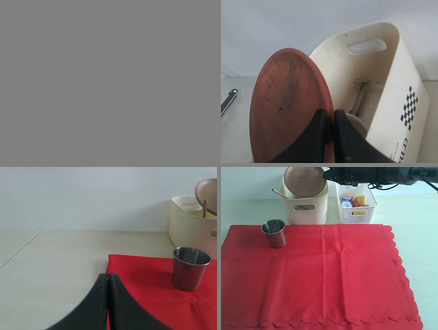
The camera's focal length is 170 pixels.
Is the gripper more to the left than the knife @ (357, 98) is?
yes

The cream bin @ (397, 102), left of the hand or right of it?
right

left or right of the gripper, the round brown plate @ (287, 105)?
left

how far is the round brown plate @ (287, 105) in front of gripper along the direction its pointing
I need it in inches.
1.5

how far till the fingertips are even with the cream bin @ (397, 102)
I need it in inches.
2.3

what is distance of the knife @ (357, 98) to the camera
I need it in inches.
14.4

